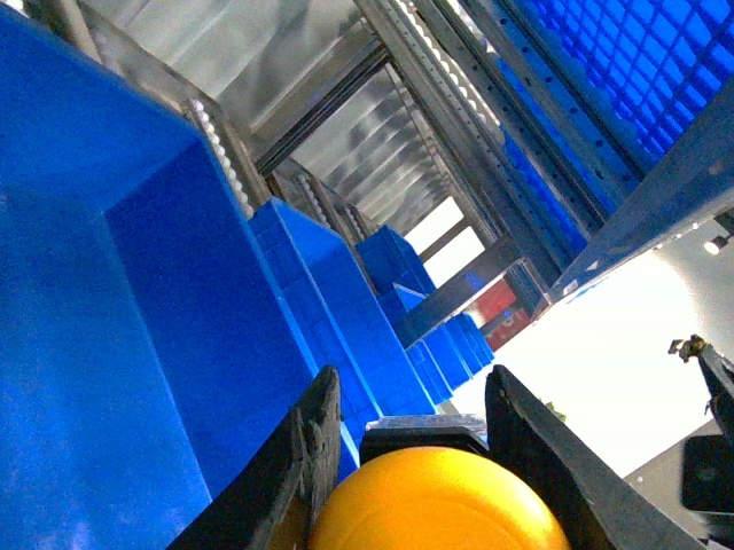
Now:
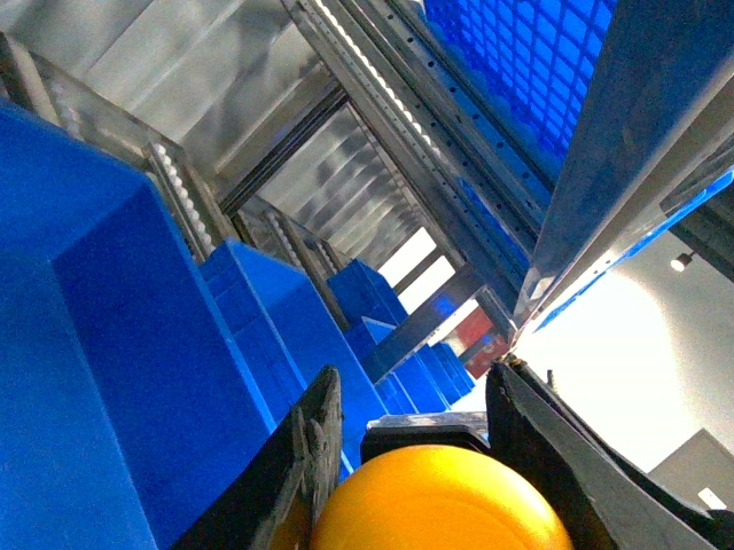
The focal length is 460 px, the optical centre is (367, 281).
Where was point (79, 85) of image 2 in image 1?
[122, 35]
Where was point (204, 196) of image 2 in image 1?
[240, 155]
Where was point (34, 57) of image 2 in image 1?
[81, 6]
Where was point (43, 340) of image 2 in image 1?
[100, 289]
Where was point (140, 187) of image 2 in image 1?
[193, 141]
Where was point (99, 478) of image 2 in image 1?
[154, 422]
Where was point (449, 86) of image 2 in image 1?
[520, 46]
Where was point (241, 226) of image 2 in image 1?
[275, 186]
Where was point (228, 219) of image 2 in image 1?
[263, 179]
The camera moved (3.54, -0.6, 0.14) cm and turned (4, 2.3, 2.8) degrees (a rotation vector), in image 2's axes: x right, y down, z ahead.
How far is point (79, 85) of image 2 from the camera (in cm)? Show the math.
In image 1: (122, 35)
Lens distortion: small
With the camera's turn undone = (122, 35) rotated by (-4, -2.3, -2.8) degrees = (96, 82)
Shift in x = 96 - 79 = 17 px
Pixels from centre = 96 - 367 = -271 px
Depth = (focal length × move right - pixels from centre × move ahead) / shift = (460 × 3.54 - (-271) × 0.14) / 17 = (1628.4 - (-37.94)) / 17 = 1666.34 / 17 = 98.0 cm
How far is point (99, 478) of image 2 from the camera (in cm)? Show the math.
In image 1: (154, 422)
Lens distortion: small
With the camera's turn undone = (154, 422) rotated by (-4, -2.3, -2.8) degrees = (134, 472)
Shift in x = 134 - 99 = 35 px
Pixels from centre = 134 - 367 = -233 px
Depth = (focal length × move right - pixels from centre × move ahead) / shift = (460 × 3.54 - (-233) × 0.14) / 35 = (1628.4 - (-32.62)) / 35 = 1661.02 / 35 = 47.5 cm
